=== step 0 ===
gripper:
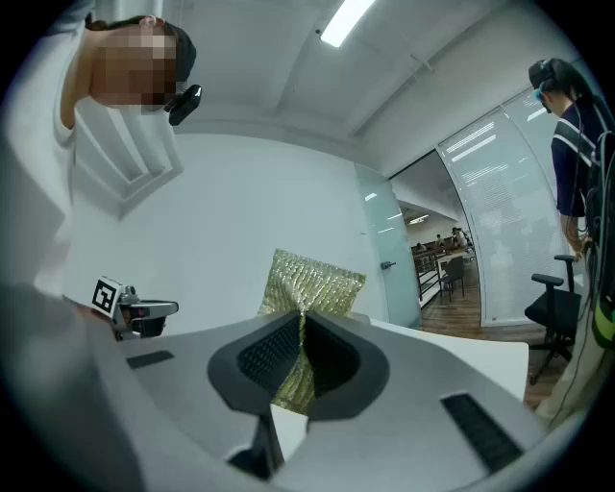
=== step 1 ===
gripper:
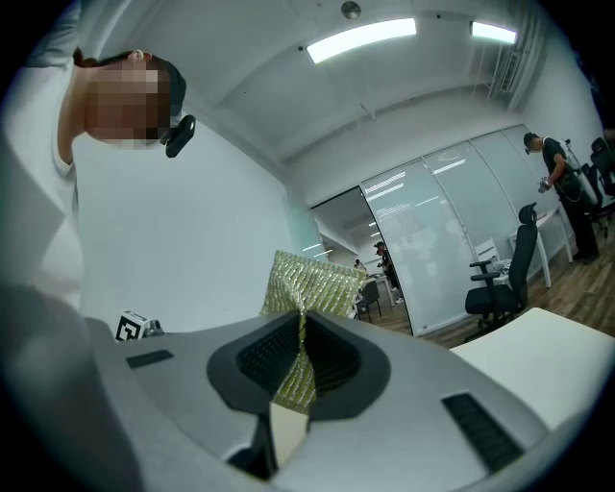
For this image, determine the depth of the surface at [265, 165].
2.29 meters

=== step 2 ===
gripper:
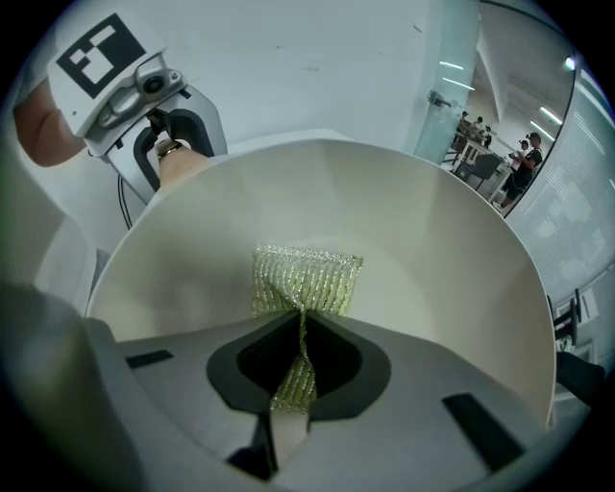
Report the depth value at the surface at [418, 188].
0.12 meters

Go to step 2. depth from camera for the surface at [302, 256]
0.12 meters

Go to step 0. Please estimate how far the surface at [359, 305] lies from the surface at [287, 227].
1.09 meters

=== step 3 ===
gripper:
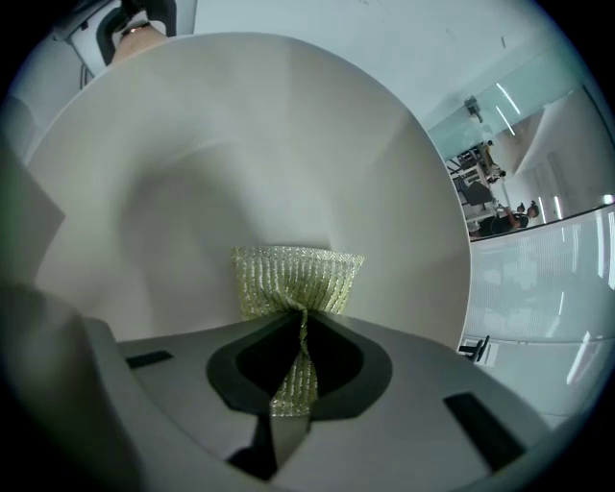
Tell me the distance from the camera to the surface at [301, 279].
0.11 meters

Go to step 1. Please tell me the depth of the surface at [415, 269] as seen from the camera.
1.68 meters

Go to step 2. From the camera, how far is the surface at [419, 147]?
0.73 meters

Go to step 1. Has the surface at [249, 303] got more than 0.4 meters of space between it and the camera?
yes

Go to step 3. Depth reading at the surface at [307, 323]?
0.10 meters

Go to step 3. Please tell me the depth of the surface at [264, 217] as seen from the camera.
0.11 meters

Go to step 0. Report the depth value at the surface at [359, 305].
1.40 meters

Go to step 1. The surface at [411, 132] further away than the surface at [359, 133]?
no

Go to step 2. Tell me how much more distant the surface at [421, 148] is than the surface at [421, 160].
0.64 meters

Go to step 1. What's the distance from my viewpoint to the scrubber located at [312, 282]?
0.12 meters

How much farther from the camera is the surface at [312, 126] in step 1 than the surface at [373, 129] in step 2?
1.52 meters

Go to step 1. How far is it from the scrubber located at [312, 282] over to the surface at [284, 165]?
3.15 meters

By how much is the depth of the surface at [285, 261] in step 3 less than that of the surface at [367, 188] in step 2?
0.03 meters

